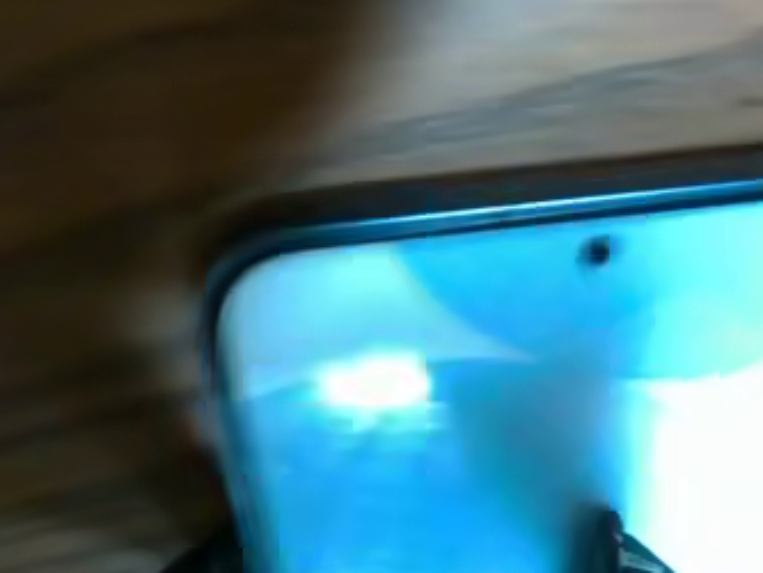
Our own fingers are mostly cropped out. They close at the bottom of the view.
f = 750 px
Prompt: How big is the gap between the gripper tips and the phone at <521, 344>? No need to be exact.
Response: 3 cm, roughly.

